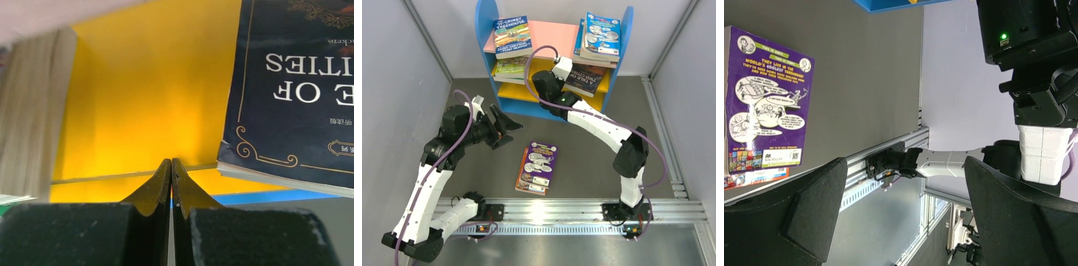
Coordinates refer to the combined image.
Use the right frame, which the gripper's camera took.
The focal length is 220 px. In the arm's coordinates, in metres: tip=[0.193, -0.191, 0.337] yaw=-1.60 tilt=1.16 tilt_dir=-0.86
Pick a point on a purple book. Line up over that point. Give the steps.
Purple book: pixel (765, 105)
Going straight down, the gripper lands at: (731, 127)
Offset right in the image ~ 0.048 m
Offset up in the image ~ 0.026 m
Image right, in the arm's axes = (cos(yaw), sin(yaw)) = (cos(-1.60), sin(-1.60)) = (-0.029, -1.000)
Image up, in the arm's axes = (-sin(yaw), cos(yaw)) = (1.000, -0.029)
Move = offset right * image right + offset up * image up = 0.048 * (-0.029, -1.000) + 0.026 * (1.000, -0.029) = (0.025, -0.049) m
New position = tip + move = (0.193, -0.191) + (0.025, -0.049) = (0.218, -0.240) m
Distance to move = sqrt(0.025**2 + (-0.049)**2) = 0.055 m
Lined up before the move (within 0.02 m)? 0.055 >= 0.02, so no
